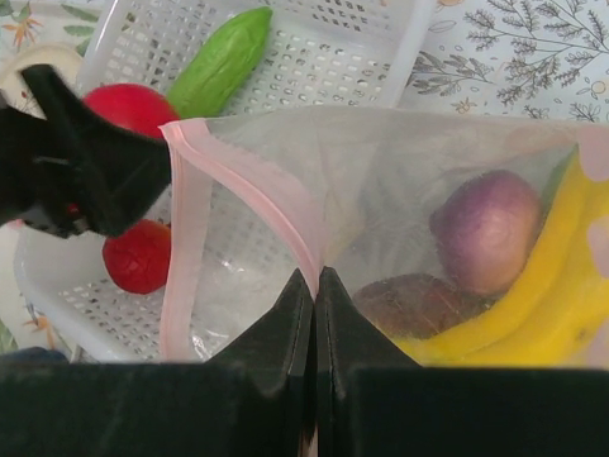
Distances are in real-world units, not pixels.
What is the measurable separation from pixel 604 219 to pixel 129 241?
0.354m

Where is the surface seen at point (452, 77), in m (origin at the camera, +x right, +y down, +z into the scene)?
(0.118, -0.120, 0.389)

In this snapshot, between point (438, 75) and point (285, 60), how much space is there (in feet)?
0.455

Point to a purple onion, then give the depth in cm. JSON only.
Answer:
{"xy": [485, 228], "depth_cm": 27.2}

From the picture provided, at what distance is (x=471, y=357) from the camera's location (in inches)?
10.07

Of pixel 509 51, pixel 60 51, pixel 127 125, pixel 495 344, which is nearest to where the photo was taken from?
pixel 495 344

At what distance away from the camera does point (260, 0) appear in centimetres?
44.0

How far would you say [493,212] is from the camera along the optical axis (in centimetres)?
27.2

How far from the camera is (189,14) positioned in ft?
1.468

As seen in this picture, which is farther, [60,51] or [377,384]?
[60,51]

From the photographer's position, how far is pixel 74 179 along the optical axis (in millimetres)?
271

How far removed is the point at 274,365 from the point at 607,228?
0.690ft

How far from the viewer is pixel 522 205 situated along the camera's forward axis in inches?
10.60

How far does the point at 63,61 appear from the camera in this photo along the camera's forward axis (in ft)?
1.813

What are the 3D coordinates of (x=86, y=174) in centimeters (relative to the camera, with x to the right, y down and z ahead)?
(-11.6, -2.9, 26.7)

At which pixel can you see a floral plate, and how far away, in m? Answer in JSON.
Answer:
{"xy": [10, 51], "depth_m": 0.609}

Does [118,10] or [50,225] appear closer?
[50,225]

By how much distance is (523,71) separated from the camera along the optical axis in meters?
0.367
